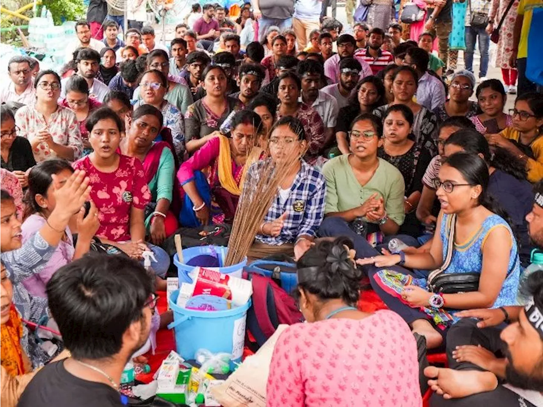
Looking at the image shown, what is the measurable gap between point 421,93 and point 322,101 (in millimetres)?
958

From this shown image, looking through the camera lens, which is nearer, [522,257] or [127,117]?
[522,257]

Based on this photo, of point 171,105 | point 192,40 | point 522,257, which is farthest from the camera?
point 192,40

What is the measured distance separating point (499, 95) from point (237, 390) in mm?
3006

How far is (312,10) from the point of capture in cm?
822

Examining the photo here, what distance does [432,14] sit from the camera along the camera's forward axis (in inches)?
322

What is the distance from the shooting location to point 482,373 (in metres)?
2.05

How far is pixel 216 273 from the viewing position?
2.49 m

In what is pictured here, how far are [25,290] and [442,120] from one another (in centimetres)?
324

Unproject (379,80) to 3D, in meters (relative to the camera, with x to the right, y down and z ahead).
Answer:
(0.80, -0.91, 4.82)

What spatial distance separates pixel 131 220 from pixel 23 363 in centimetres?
135

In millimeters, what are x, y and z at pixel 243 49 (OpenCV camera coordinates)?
(-399, -2212, 9336)

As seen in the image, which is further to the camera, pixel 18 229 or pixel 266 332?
pixel 266 332

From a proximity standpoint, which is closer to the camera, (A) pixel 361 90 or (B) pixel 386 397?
(B) pixel 386 397

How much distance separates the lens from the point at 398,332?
1619 millimetres

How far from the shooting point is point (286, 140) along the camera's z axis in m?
3.24

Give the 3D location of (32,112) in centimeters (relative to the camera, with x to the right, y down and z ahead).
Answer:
(-155, -59, 423)

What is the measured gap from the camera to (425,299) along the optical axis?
2.53m

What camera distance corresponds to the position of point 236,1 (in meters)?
12.9

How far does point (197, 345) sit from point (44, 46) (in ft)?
21.5

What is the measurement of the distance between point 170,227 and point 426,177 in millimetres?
1467

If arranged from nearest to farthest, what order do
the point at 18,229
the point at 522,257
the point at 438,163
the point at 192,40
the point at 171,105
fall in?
the point at 18,229, the point at 522,257, the point at 438,163, the point at 171,105, the point at 192,40

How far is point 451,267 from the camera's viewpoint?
2652mm
